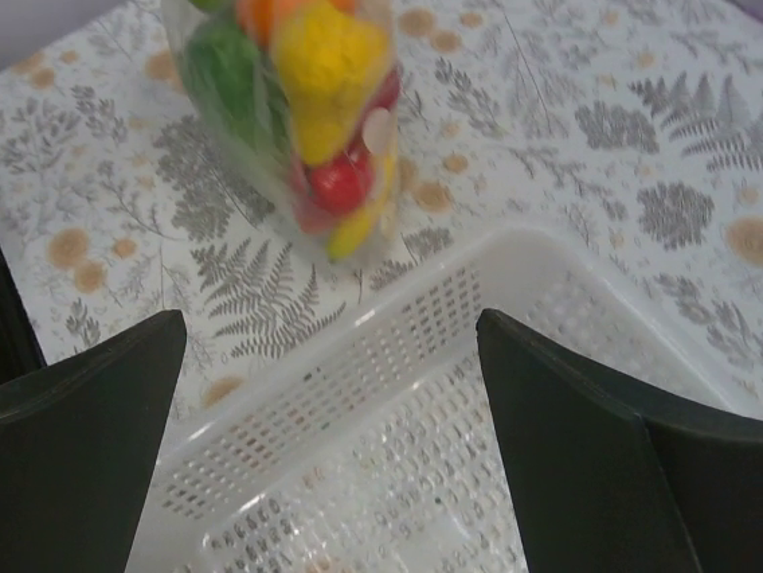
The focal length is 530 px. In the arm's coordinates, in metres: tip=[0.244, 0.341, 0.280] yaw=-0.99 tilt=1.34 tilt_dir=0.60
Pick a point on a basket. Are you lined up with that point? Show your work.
Basket: pixel (352, 462)
Going straight down, the gripper lands at: (376, 444)
Offset right in the image ≈ -0.017 m
Offset up in the image ≈ -0.011 m
Image right, in the arm's axes = (cos(yaw), sin(yaw)) = (cos(-0.99), sin(-0.99)) = (0.549, -0.836)
Image up, in the arm's axes = (-sin(yaw), cos(yaw)) = (0.836, 0.549)
Move = offset right × image right + offset up × image up = -0.017 × (0.549, -0.836) + (-0.011) × (0.836, 0.549) = (-0.019, 0.008) m
New position = tip + move = (0.244, 0.341) + (-0.019, 0.008) = (0.225, 0.349) m
Length of the move = √((-0.019)² + 0.008²) = 0.021 m
Lined up (within 0.02 m)? 0.021 ≥ 0.02, so no
